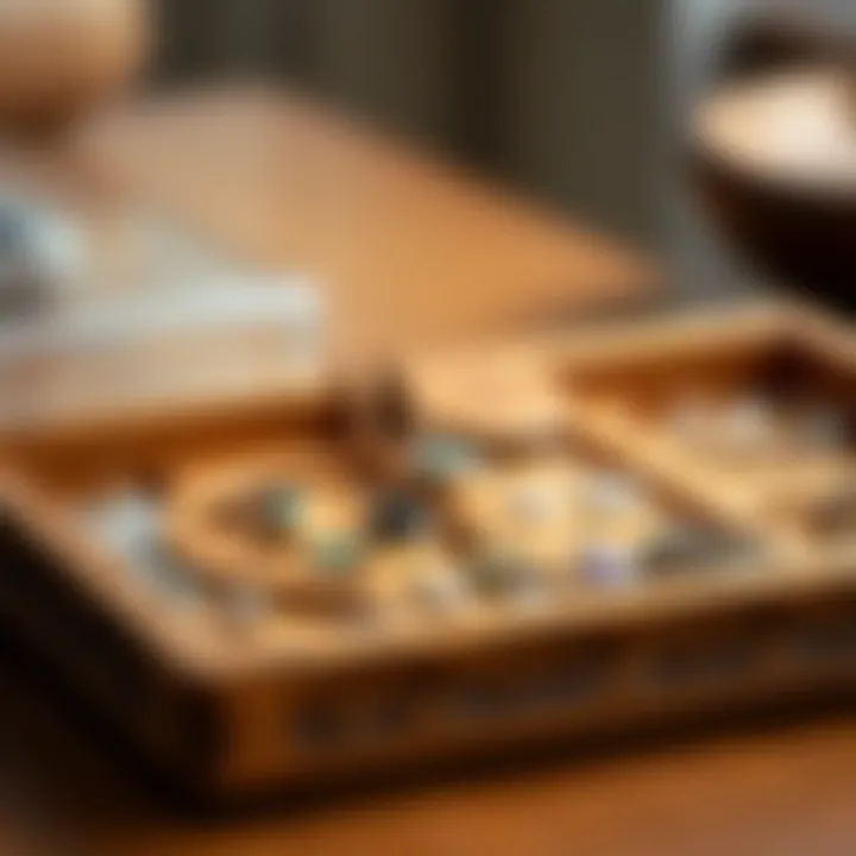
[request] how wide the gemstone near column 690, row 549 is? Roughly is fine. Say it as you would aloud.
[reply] twelve millimetres
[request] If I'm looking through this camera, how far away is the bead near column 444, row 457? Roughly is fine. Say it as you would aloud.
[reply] one thousand one hundred fifty-eight millimetres
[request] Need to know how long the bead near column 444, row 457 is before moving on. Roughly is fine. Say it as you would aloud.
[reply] twenty-one millimetres
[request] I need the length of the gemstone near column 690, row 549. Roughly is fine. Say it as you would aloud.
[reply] thirty millimetres
